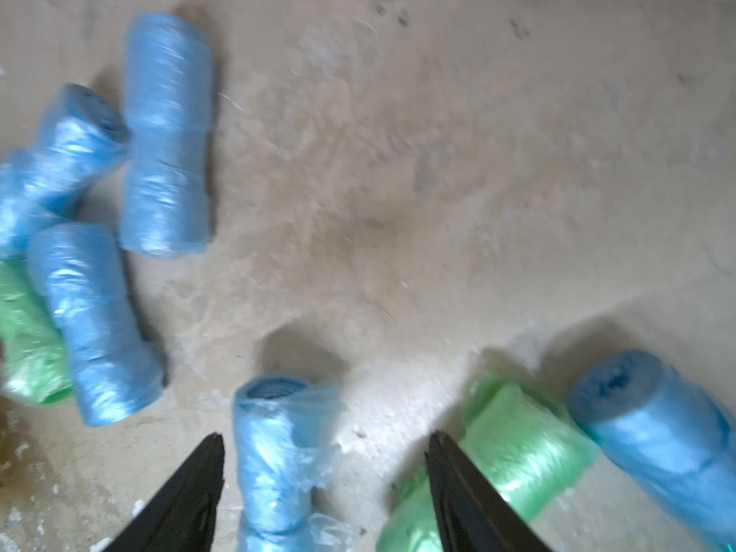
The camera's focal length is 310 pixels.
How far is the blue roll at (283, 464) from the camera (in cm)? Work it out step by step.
Actual size ≈ 4.3 cm
Endpoints: (237, 464), (328, 464)
Size in pixels = 328 - 237 = 91 px
Distance from the camera = focal length · actual size / size in pixels = 310 · 4.3 / 91 = 14.6 cm
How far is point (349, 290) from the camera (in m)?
0.161
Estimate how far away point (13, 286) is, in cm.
18.7
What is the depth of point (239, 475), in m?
0.149
